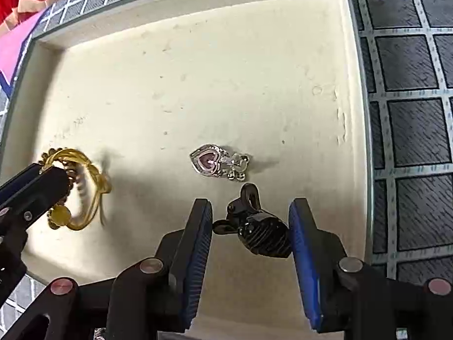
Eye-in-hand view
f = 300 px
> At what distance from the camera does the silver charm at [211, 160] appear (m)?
0.163
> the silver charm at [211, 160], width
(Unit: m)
0.016
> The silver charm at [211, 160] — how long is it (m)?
0.033
